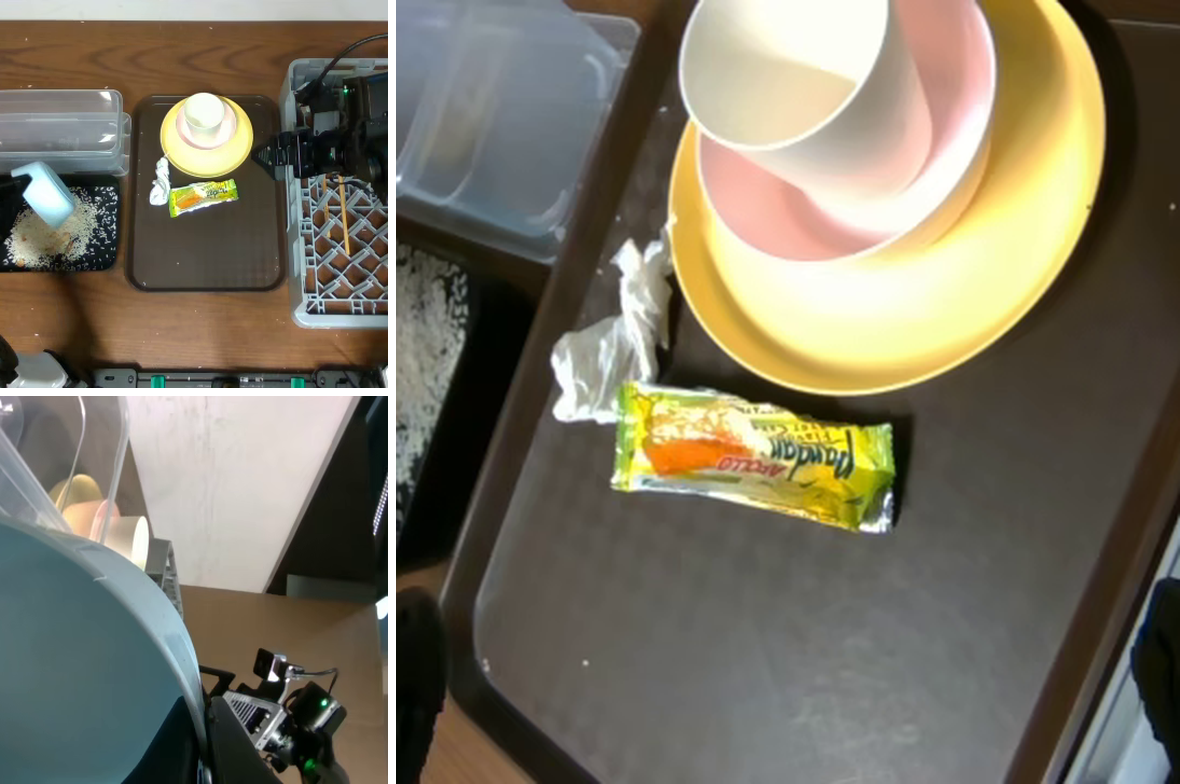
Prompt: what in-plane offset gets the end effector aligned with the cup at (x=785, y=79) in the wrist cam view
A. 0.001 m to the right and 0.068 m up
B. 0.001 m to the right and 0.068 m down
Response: A

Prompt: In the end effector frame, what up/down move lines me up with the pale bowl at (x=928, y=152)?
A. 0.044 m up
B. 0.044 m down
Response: A

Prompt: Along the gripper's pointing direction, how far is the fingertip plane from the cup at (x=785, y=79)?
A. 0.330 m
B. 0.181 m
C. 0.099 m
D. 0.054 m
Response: B

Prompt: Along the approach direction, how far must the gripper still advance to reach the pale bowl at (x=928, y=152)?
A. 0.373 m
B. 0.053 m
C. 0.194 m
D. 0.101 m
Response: C

